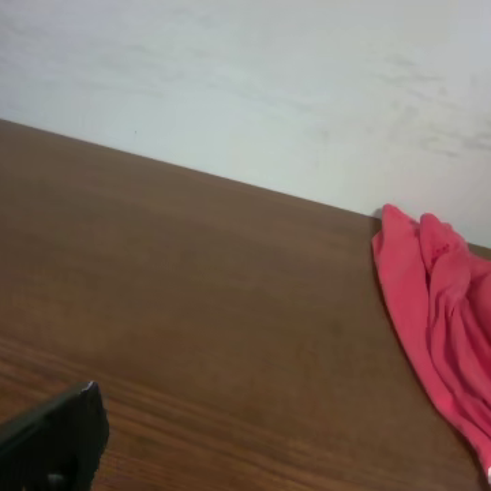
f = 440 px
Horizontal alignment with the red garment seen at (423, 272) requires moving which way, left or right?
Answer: right
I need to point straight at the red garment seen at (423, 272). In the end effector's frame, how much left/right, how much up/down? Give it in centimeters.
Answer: right 12.4 centimeters; down 16.8 centimeters
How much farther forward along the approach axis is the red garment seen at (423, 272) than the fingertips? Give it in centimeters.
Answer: about 37.6 centimeters
